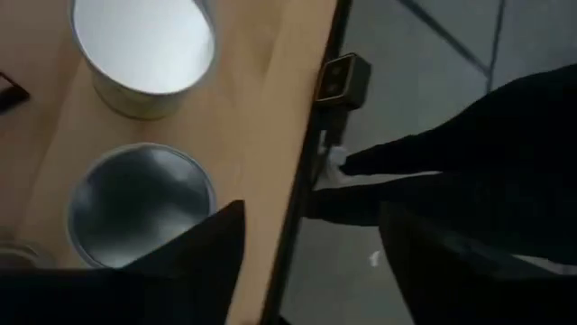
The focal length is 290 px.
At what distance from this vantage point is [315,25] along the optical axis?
1.018 feet

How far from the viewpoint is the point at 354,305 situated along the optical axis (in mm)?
1337

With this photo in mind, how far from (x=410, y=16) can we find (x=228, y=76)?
174.3 centimetres

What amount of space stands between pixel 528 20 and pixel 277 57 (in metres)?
3.021

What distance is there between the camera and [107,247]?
133mm

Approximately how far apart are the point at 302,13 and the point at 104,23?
0.215 m

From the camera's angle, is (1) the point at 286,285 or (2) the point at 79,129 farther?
(1) the point at 286,285

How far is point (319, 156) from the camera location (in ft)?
0.985

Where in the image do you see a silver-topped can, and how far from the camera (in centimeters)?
(135, 203), 13.8 centimeters

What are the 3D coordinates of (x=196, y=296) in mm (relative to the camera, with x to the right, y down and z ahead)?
(-20, 28, 62)

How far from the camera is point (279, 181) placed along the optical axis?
28.9 cm

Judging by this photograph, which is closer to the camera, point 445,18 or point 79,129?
point 79,129

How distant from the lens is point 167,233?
14.5cm

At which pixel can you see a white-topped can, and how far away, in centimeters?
(144, 41), 14.2 centimeters

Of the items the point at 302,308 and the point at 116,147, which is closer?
the point at 116,147

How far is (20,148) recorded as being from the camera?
0.626 ft

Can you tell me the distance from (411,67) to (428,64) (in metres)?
0.159

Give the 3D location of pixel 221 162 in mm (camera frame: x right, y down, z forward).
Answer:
(-61, -3, 259)

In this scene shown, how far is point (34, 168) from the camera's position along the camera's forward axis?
0.194m
